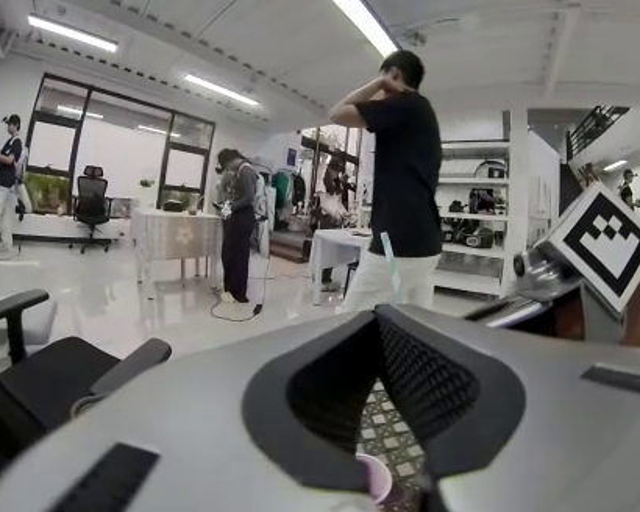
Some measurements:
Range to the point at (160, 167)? 3.63 m
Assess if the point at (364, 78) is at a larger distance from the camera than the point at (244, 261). yes
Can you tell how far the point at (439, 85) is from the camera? 2.34 m
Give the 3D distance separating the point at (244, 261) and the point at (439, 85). 3.24 m
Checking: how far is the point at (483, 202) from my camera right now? 2.36 m
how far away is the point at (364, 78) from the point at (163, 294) 3.43 m
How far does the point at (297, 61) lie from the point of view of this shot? 2.34 m
